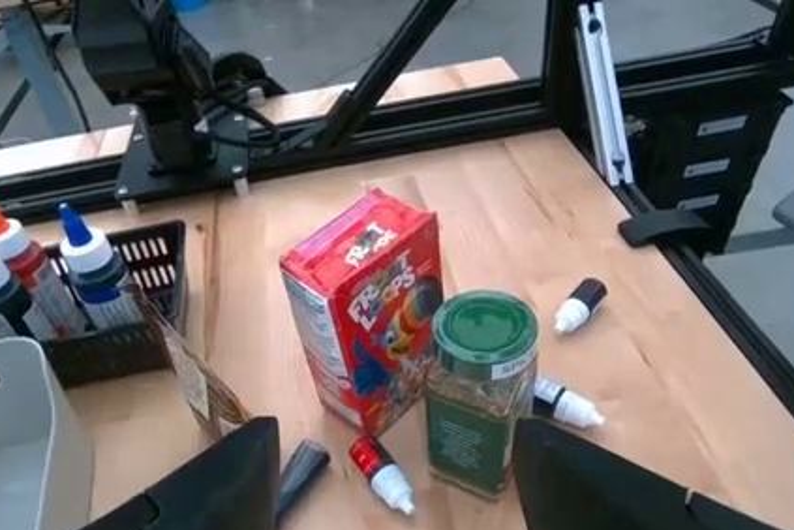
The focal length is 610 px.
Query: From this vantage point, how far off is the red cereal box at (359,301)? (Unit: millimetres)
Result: Close to 292 mm.
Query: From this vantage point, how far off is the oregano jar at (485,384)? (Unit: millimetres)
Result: Close to 258 mm.
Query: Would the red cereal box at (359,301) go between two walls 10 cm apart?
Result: yes
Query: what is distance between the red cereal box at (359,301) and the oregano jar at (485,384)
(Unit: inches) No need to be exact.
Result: Around 3 in.
